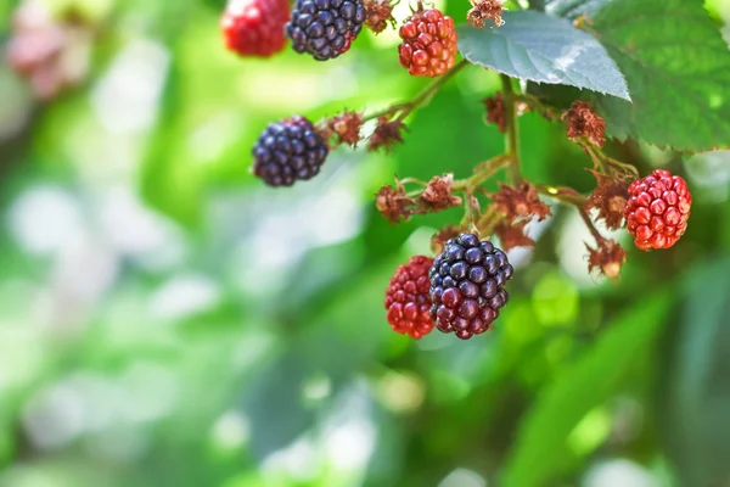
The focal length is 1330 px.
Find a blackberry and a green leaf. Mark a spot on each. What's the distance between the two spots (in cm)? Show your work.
Blackberry: pixel (469, 285), depth ≈ 25.5 cm
Green leaf: pixel (543, 52), depth ≈ 26.3 cm
Gap in the image plane ≈ 4.8 cm
Depth gap = 26.3 − 25.5 = 0.8 cm
Distance = √(gap in the image plane² + depth gap²) = √(4.8² + 0.8²) = 4.9 cm
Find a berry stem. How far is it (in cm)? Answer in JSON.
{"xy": [511, 130], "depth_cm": 28.8}
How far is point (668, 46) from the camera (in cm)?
28.2
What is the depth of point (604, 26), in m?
0.288
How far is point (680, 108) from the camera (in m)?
0.278
